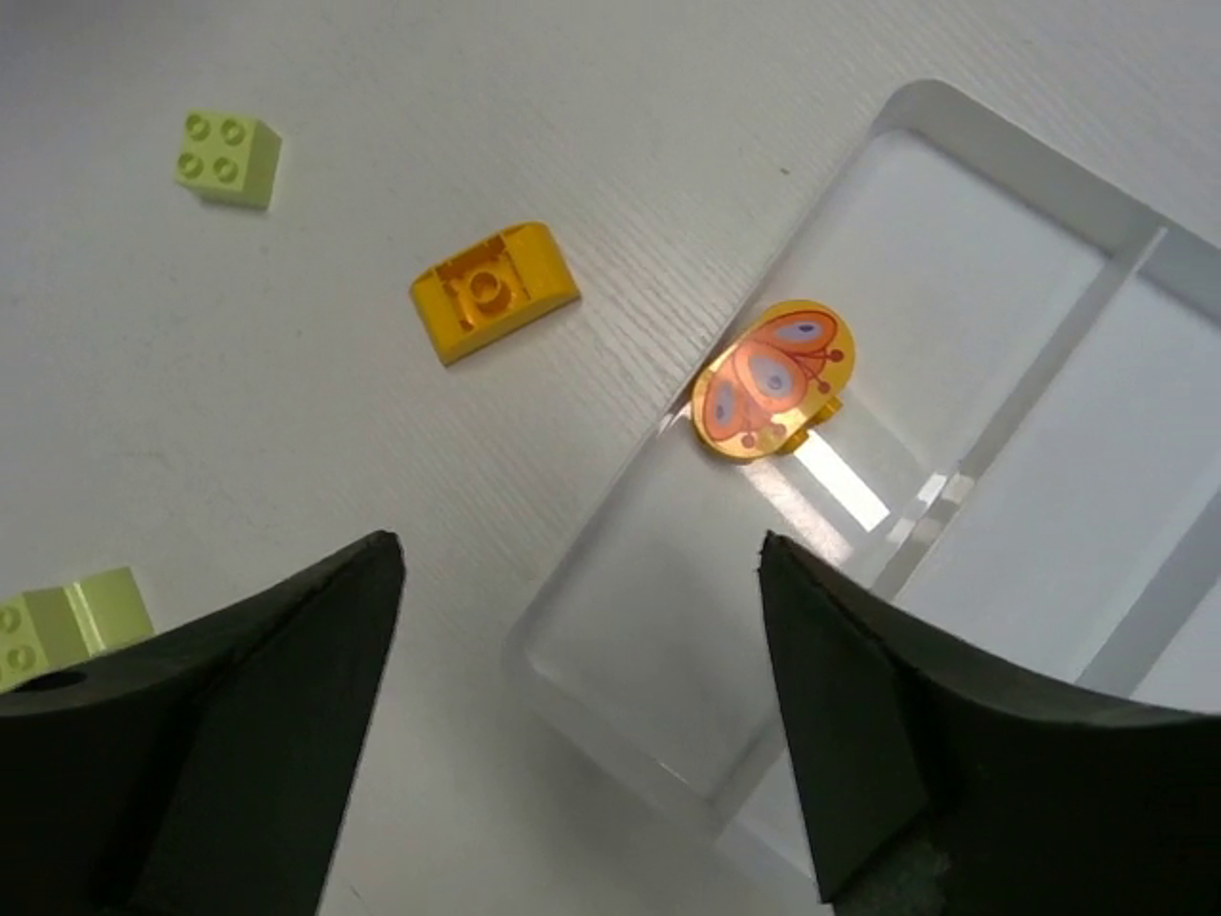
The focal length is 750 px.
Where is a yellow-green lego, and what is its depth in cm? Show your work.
Location: (231, 151)
Opposite edges: (220, 200), (235, 115)
Size in the image = √((235 - 220)² + (200 - 115)²) = 86 px
True size ≈ 3.4 cm
Depth = focal length · true size / size in the image = 750 · 3.4 / 86 = 29.7 cm
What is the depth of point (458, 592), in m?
0.305
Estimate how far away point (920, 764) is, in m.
0.075
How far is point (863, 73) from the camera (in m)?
0.293
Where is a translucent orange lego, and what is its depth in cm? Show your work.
Location: (506, 281)
Opposite edges: (424, 324), (560, 254)
Size in the image = √((560 - 424)² + (324 - 254)²) = 153 px
True size ≈ 5.9 cm
Depth = focal length · true size / size in the image = 750 · 5.9 / 153 = 28.9 cm
